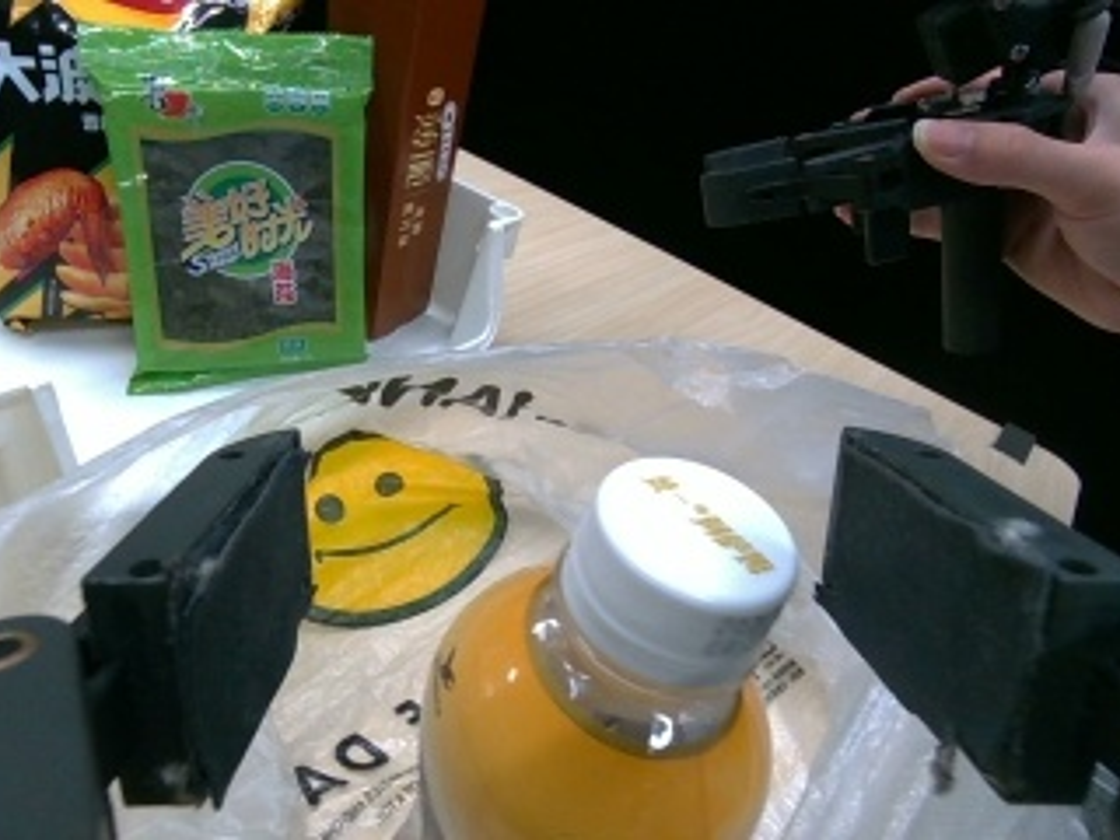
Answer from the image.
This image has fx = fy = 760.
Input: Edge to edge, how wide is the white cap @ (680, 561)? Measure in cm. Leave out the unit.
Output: 2.8
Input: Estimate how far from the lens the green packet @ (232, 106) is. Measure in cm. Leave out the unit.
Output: 31.4
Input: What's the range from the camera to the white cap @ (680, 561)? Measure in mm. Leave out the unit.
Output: 99
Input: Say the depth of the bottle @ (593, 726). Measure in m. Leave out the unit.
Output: 0.110
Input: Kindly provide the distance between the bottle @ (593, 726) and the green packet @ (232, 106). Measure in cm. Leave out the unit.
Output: 29.7
